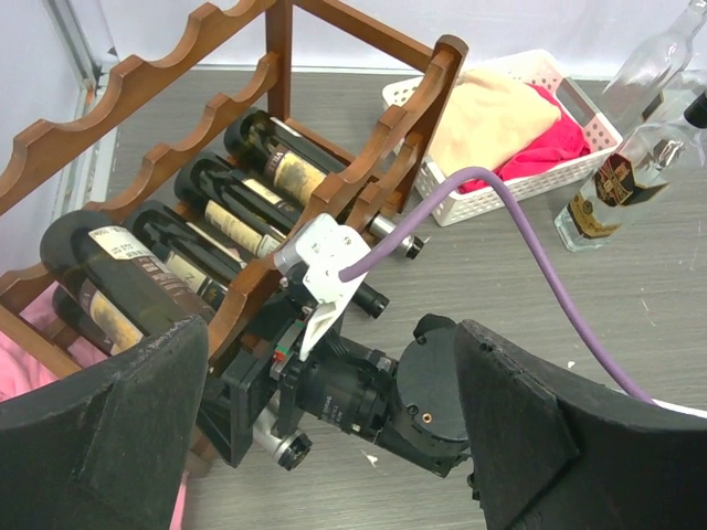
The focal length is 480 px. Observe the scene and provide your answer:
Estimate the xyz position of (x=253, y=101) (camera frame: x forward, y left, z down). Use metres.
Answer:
(0.574, 0.121, -0.198)

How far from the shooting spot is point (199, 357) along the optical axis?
13.7 centimetres

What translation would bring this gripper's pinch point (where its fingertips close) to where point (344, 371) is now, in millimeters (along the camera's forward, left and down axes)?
(156, -2, 49)

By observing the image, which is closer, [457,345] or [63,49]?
[457,345]

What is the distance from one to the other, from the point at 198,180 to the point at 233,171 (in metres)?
0.043

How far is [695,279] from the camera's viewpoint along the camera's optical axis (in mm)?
691

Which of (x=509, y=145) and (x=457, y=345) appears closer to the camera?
(x=457, y=345)

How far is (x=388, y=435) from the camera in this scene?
0.964 feet

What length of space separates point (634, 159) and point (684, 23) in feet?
0.631

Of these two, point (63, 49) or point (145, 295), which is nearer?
point (145, 295)

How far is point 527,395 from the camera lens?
0.090 m

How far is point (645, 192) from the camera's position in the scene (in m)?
0.554

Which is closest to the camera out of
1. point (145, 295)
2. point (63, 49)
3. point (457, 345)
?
point (457, 345)

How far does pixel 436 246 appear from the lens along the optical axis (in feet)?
2.166

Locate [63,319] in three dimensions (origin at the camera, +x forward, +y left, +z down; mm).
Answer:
(460, 288, 54)

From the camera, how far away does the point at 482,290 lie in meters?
0.638

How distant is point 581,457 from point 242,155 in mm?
598

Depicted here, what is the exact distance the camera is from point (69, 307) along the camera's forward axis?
1.483ft

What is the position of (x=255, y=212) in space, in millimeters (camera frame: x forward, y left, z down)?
(555, 114, -61)

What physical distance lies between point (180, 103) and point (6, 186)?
430 mm

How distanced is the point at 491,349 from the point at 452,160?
0.559m

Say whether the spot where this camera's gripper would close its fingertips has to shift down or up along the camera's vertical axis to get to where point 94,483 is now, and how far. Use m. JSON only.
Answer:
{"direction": "down", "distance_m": 0.018}

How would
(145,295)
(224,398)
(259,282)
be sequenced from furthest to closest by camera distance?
(145,295) → (259,282) → (224,398)

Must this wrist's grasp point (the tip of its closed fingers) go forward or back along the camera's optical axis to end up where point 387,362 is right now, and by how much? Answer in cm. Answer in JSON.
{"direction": "forward", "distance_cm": 16.1}

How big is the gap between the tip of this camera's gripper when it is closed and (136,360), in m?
0.061

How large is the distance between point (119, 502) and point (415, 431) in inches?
6.70

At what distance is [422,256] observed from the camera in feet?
2.132
